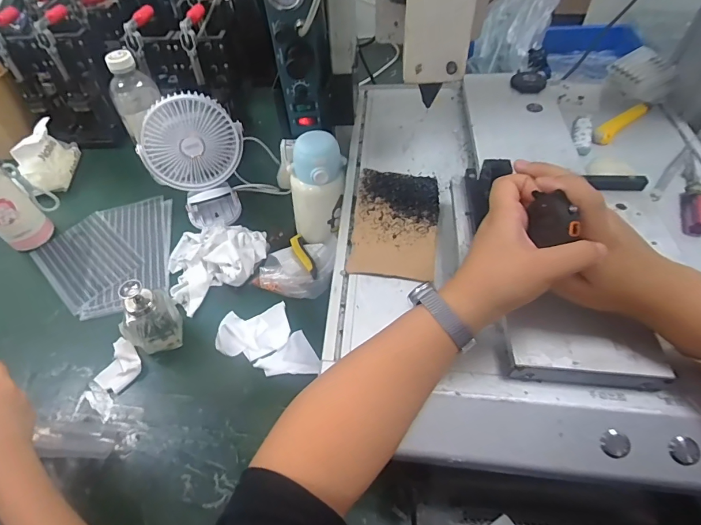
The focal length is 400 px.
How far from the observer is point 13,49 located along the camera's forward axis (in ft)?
2.364

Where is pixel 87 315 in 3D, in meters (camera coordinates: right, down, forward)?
(-0.395, 0.080, 0.569)

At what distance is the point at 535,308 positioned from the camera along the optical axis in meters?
0.371

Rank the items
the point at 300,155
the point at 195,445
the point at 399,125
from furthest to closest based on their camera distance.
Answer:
the point at 399,125 > the point at 300,155 > the point at 195,445

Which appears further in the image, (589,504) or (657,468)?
(589,504)

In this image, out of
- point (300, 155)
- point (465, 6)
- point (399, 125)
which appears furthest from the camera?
point (399, 125)

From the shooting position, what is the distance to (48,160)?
2.381ft

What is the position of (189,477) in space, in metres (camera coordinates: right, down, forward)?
(-0.186, 0.247, 0.444)

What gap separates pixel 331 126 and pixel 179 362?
0.397m

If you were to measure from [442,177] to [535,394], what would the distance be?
291 millimetres

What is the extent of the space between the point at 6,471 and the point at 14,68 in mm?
775

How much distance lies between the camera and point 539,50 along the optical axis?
2.762 ft

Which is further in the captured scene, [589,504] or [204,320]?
[204,320]

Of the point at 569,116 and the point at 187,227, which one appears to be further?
the point at 187,227

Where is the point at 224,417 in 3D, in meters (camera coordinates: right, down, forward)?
(-0.158, 0.194, 0.487)

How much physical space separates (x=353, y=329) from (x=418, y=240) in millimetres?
130

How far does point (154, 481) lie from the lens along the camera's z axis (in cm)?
43.9

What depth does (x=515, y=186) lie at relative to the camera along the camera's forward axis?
331mm

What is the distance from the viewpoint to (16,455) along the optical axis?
36.7cm

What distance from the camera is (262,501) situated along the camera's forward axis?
27.2cm

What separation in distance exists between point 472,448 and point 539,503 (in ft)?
0.444

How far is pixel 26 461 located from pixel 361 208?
0.444m

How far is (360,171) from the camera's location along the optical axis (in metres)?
0.548
